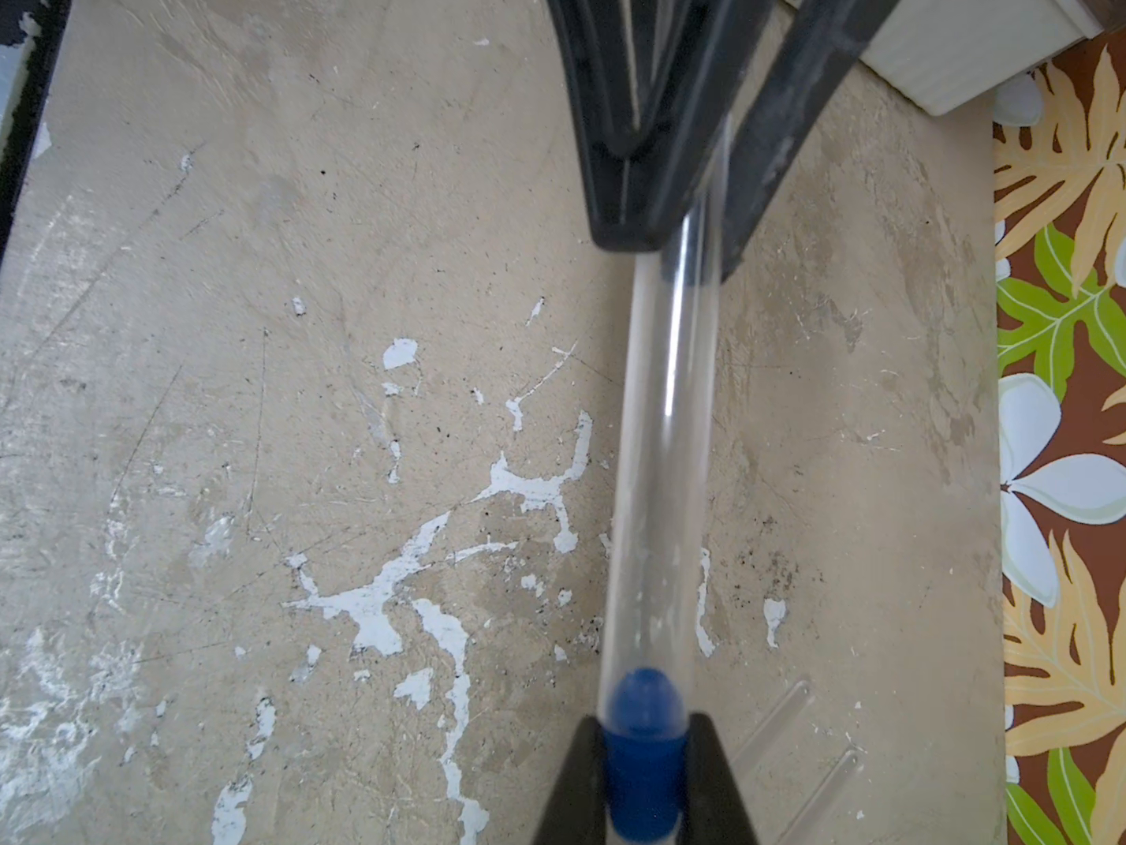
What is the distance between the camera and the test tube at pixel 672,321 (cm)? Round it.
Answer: Estimated at 8 cm.
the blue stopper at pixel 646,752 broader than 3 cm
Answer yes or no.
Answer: No.
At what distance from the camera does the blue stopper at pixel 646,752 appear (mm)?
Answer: Approximately 81 mm.
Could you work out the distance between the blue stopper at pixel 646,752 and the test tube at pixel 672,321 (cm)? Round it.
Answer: Estimated: 6 cm.
